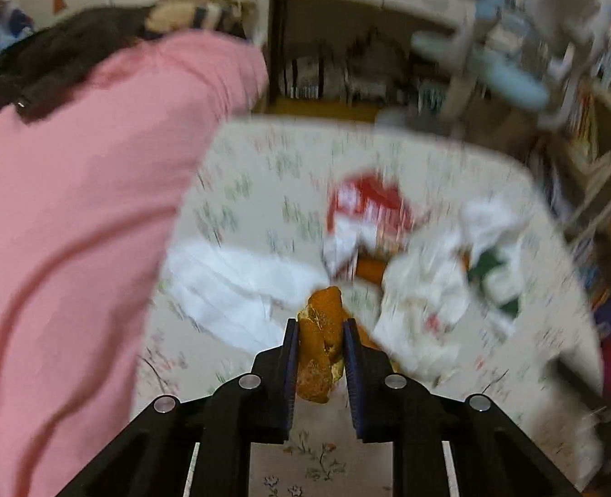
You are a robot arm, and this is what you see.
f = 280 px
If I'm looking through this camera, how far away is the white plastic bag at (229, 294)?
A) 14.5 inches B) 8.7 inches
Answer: B
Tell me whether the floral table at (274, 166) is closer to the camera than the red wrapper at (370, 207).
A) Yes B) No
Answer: B
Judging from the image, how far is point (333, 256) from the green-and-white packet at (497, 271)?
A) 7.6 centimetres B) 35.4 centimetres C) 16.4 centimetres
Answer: C
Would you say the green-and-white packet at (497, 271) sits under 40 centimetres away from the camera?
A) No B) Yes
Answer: B
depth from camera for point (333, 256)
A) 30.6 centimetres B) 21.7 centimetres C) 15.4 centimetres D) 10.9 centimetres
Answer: B
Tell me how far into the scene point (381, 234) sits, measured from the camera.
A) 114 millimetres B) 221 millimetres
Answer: B
